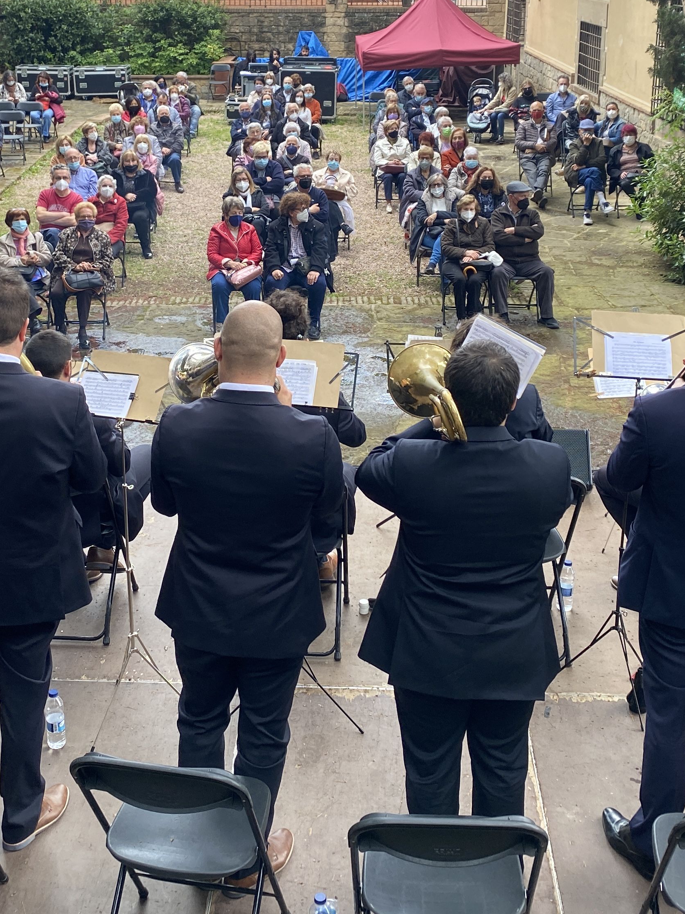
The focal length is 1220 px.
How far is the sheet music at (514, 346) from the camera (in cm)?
451.2
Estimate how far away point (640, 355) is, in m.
5.453
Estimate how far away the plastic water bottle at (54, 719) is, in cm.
453.5
